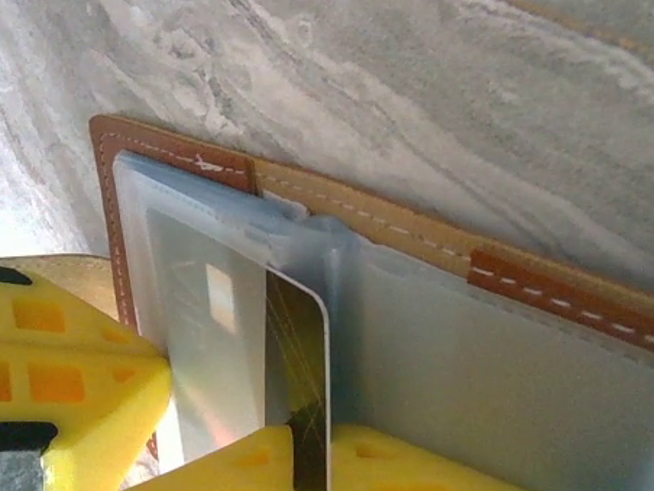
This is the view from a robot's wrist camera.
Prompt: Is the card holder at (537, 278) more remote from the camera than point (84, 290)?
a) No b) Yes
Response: a

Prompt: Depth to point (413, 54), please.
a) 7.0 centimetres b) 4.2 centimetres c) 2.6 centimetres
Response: a

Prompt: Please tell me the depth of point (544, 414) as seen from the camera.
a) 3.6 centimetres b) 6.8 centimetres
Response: b

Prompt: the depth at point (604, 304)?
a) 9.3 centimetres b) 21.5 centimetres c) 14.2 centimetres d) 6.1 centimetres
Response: d

